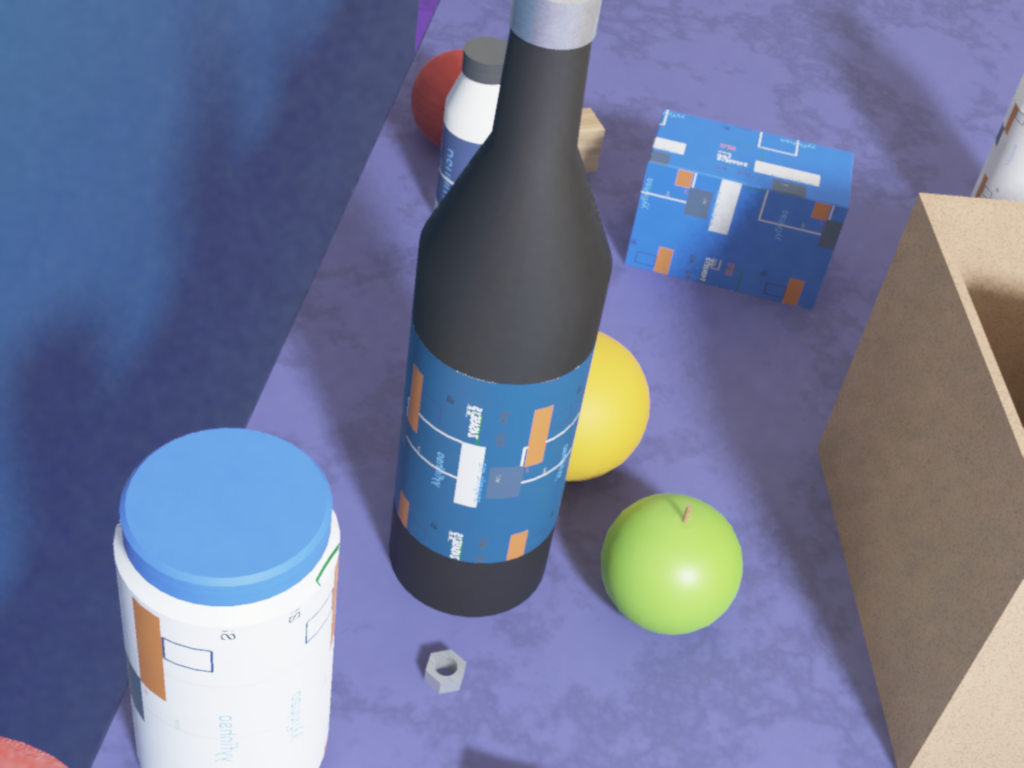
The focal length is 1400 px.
<question>What is the depth value of the bottle at [503, 334]?</question>
<answer>525 mm</answer>
<question>What is the depth value of the nut at [445, 662]?</question>
<answer>622 mm</answer>
<question>What is the depth value of the jar at [228, 602]?</question>
<answer>463 mm</answer>
<question>What is the depth value of pixel [430, 308]?</question>
<answer>538 mm</answer>
<question>What is the depth value of the box at [740, 209]?</question>
<answer>803 mm</answer>
